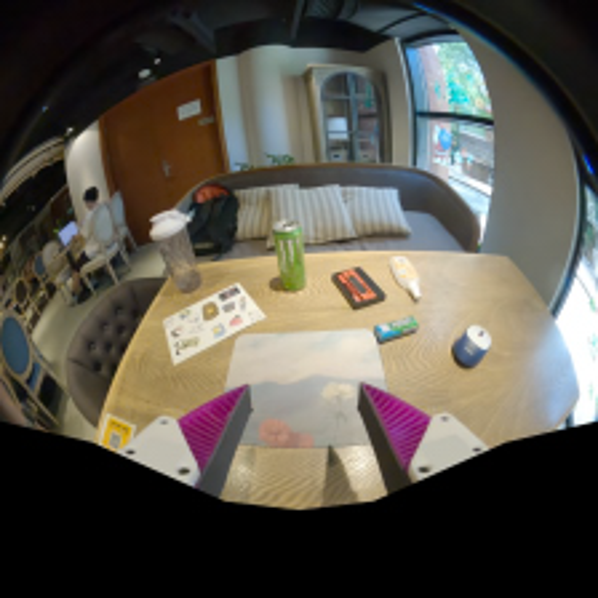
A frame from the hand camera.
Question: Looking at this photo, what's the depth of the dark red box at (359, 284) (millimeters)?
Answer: 508 mm

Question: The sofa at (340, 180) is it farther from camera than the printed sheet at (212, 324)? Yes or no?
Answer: yes

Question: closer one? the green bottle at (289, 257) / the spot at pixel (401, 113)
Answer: the green bottle at (289, 257)

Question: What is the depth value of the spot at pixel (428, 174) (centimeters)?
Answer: 122.6 cm

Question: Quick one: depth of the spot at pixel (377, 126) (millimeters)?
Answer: 1995 mm

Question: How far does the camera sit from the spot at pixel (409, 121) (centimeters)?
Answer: 156.7 cm

